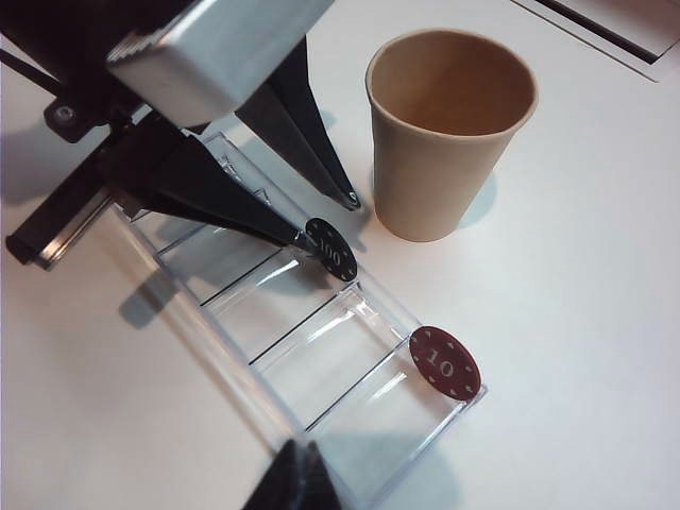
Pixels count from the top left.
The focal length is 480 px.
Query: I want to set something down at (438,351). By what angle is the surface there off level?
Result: approx. 78°
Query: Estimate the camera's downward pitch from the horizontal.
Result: approx. 59°
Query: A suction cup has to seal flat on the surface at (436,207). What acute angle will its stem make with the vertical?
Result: approx. 85°
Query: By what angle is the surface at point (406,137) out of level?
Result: approx. 82°
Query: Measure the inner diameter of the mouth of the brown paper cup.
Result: approx. 6.9 centimeters
